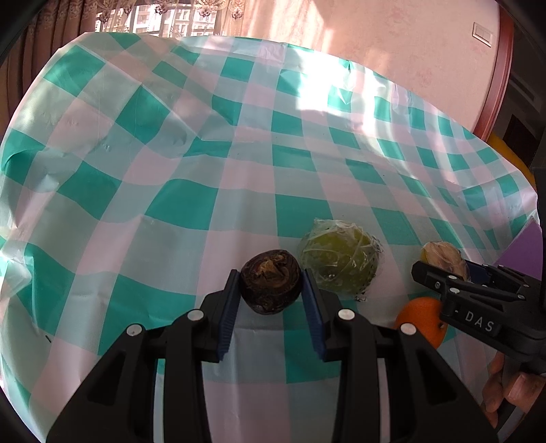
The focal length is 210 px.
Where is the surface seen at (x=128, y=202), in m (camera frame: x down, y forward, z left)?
(-0.020, 0.166, 0.137)

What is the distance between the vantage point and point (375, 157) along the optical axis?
0.339 m

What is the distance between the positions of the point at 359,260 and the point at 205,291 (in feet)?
0.333

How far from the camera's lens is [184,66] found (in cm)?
25.9

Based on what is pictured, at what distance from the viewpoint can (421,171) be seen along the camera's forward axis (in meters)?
0.349

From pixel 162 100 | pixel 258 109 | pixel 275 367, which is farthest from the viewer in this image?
pixel 258 109

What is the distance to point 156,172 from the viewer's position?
0.202 m

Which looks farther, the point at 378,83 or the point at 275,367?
the point at 378,83

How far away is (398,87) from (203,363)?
0.598 meters

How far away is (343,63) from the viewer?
0.336 meters

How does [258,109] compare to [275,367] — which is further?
[258,109]

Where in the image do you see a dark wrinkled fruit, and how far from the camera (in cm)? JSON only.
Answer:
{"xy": [271, 285], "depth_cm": 10.7}

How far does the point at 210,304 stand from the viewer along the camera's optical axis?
8.7cm

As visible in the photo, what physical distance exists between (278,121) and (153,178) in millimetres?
238

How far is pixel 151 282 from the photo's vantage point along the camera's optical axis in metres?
0.121

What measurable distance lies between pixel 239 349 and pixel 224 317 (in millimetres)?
44

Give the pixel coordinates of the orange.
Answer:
(421, 319)

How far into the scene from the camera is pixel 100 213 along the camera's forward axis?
0.148 meters

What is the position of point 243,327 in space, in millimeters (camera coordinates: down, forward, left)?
(62, 115, 17)
